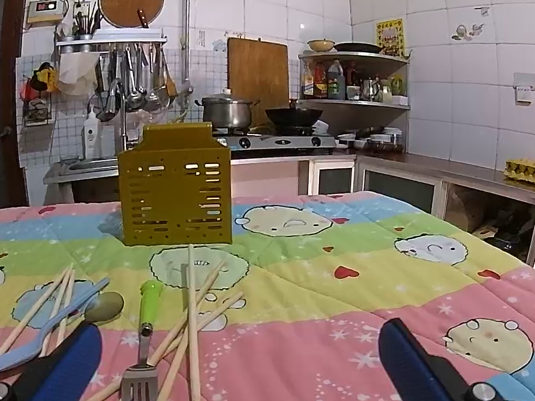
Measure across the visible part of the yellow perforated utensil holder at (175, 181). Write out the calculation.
Real size ≈ 14.9 cm
Edge pixels: (119, 185), (230, 182)
Size in pixels = √((230 - 119)² + (185 - 182)²) = 111 px
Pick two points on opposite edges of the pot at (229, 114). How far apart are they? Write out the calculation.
Real size ≈ 28.1 cm
Edge pixels: (196, 102), (251, 118)
Size in pixels = √((251 - 196)² + (118 - 102)²) = 57 px
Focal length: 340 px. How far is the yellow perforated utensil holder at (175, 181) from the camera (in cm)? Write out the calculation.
Distance from the camera = focal length × real size / size in pixels = 340 × 14.9 / 111 = 45.6 cm
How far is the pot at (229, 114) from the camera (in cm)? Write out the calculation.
Distance from the camera = focal length × real size / size in pixels = 340 × 28.1 / 57 = 167.6 cm
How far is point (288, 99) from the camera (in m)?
2.058
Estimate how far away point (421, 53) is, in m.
1.718
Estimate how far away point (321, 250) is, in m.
0.398
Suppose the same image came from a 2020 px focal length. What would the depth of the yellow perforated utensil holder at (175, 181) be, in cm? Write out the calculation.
Distance from the camera = focal length × real size / size in pixels = 2020 × 14.9 / 111 = 271.2 cm
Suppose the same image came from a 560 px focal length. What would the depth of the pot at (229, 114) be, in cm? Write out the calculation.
Distance from the camera = focal length × real size / size in pixels = 560 × 28.1 / 57 = 276.1 cm
